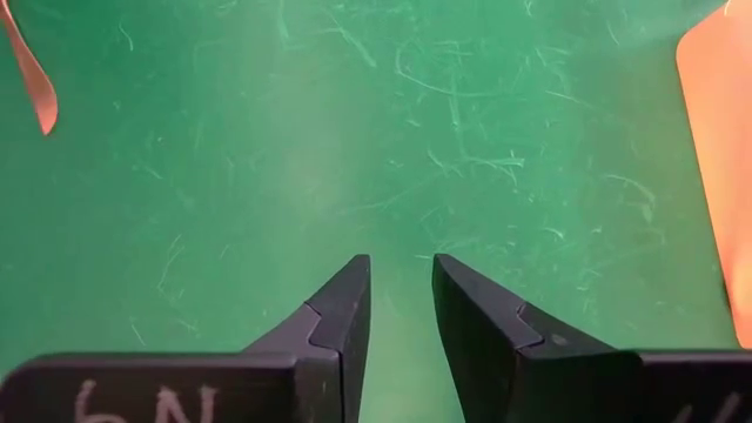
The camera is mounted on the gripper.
Q: Looking down the gripper's axis, how far ahead of the tips is the tan-brown utensil at column 40, row 88? No need to be exact.
A: 190 mm.
Q: Would the gripper have to move left or right to meet the tan-brown utensil at column 40, row 88?
A: Left.
Q: Compute the up-down displacement of the tan-brown utensil at column 40, row 88 from the gripper's pointing axis in the tool frame. No need to be exact.
A: Up by 43 mm.
